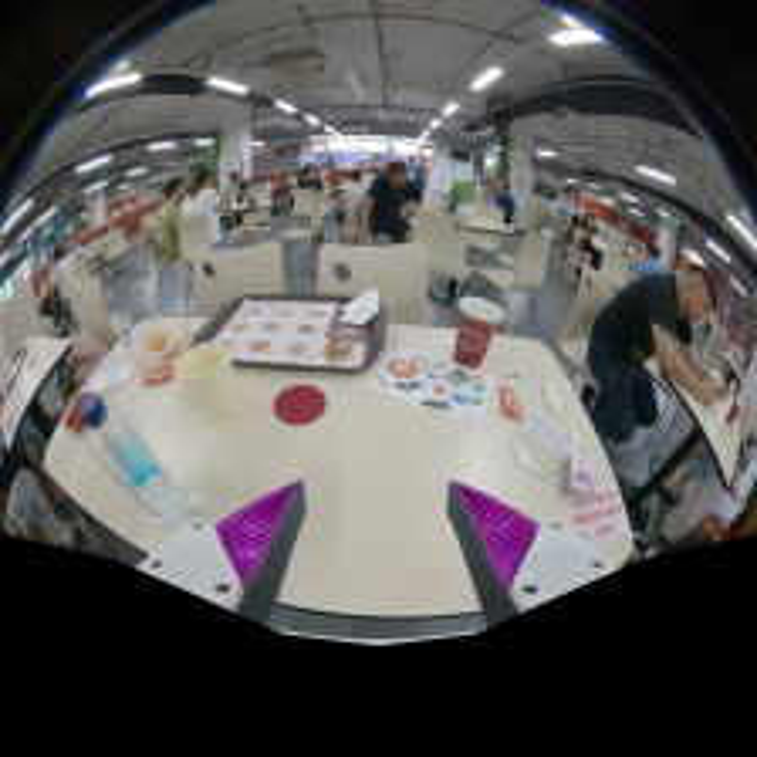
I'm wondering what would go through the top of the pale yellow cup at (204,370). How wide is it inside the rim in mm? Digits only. 85
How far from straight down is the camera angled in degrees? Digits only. 49
